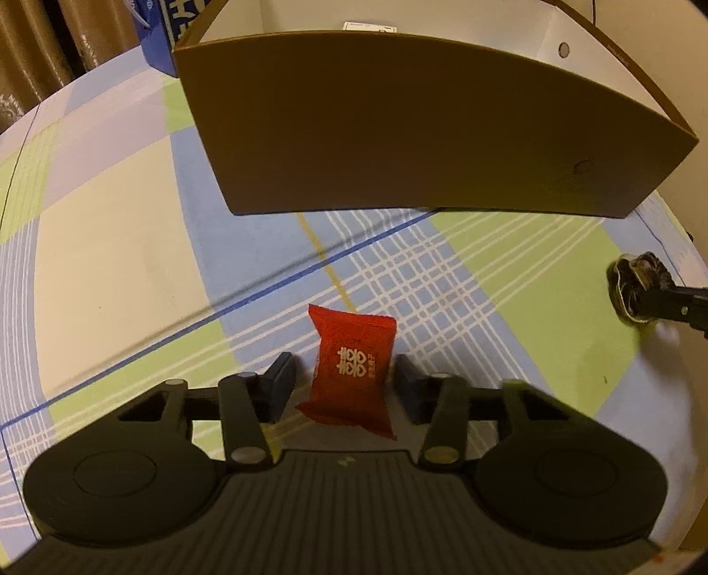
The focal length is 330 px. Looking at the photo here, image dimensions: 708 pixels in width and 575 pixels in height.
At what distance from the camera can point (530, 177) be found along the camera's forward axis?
6.98 inches

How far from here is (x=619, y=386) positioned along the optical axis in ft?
0.521

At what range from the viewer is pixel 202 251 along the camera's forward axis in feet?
0.623

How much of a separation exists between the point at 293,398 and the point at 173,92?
1.015ft

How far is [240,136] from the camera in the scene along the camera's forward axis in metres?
0.140

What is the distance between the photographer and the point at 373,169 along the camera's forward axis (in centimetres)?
17.1

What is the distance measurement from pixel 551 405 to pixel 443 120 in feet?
0.421

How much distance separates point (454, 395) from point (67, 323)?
233mm

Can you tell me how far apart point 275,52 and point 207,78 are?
0.030m

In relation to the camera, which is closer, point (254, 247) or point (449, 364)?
point (449, 364)

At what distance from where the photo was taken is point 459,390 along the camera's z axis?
9.0 centimetres

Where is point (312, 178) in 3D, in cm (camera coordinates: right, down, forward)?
(-1.8, -5.6, 17.4)

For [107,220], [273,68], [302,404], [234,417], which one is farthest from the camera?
[107,220]

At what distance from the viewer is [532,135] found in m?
0.144

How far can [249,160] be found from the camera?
156 mm

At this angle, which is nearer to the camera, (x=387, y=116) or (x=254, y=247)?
(x=387, y=116)

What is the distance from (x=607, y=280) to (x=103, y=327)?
356mm

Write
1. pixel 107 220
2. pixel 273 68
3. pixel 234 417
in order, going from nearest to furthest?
1. pixel 234 417
2. pixel 273 68
3. pixel 107 220

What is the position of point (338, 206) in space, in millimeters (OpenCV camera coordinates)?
(-5, -46, 201)

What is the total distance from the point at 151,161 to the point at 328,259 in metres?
0.172

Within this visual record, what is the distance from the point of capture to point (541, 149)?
0.503 feet

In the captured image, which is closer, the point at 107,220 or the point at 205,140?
the point at 205,140

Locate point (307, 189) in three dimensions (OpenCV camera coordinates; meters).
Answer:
(-0.022, -0.052, 0.183)
